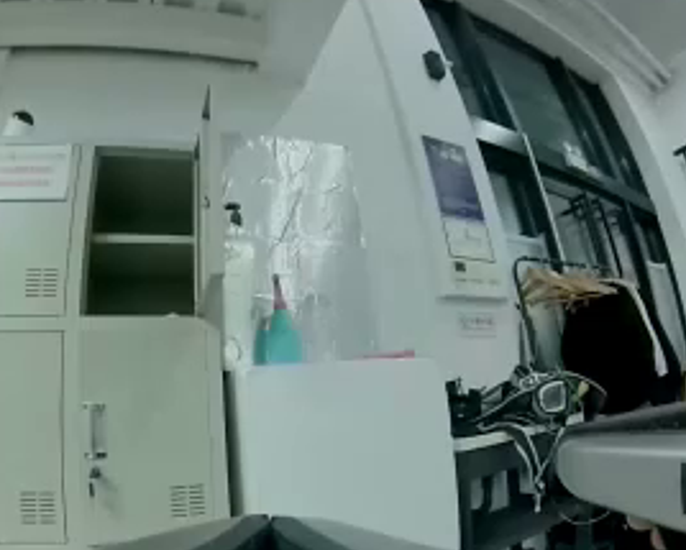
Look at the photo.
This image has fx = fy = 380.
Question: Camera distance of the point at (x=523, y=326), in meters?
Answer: 1.887 meters

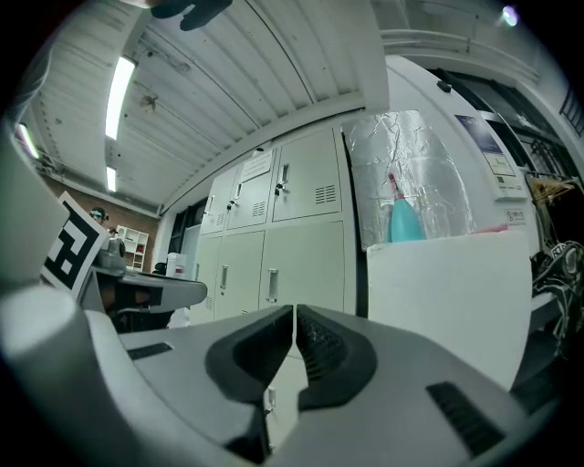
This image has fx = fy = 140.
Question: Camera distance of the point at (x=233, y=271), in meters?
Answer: 0.559 meters

